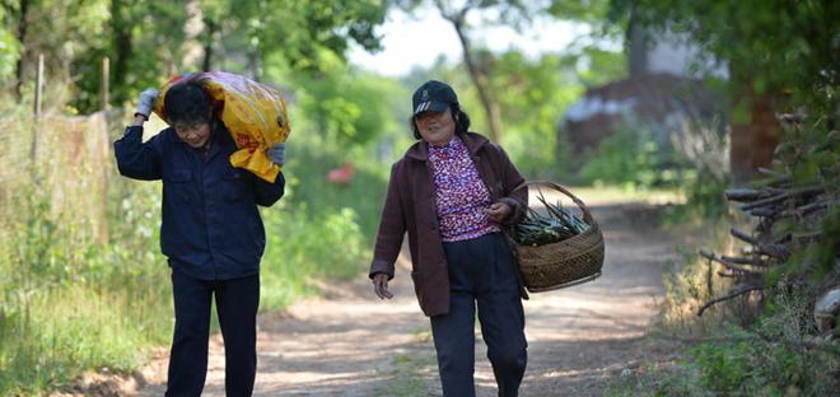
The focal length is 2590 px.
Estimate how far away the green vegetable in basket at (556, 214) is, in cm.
1256.6
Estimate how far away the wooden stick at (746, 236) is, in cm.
1778.1
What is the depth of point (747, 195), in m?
18.453
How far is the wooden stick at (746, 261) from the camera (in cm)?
1778.9
